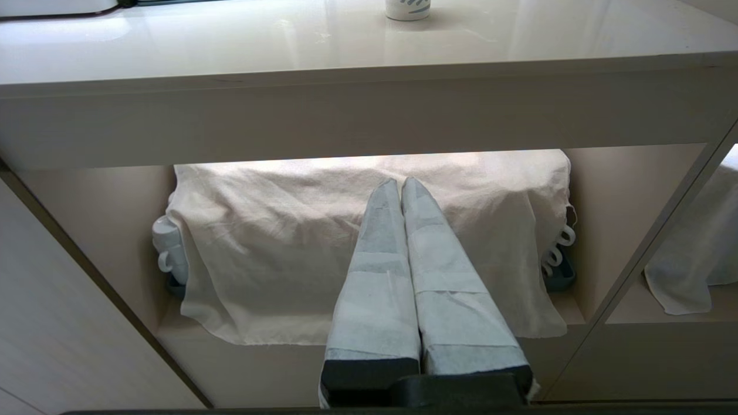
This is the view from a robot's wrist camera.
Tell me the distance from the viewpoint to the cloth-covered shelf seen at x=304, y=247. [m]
I'd say 0.69m.
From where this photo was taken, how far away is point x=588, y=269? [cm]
Somewhere near 69cm.
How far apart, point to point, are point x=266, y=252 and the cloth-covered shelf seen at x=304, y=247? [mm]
It's about 73mm.
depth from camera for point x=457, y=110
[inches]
I'd say 15in.
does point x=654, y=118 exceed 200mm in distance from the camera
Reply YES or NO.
YES
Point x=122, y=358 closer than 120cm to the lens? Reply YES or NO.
YES
